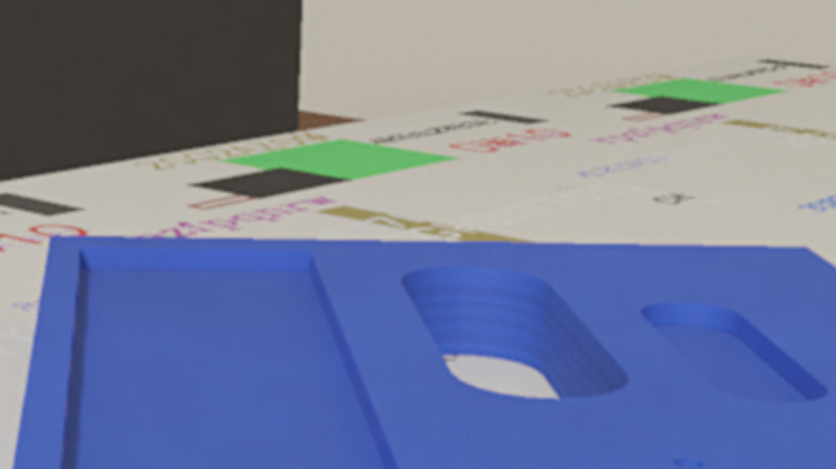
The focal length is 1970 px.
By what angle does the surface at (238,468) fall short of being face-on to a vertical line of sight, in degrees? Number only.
0
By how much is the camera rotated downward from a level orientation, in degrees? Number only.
12
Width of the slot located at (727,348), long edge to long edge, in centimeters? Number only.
2
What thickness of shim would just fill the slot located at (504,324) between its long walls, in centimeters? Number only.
3
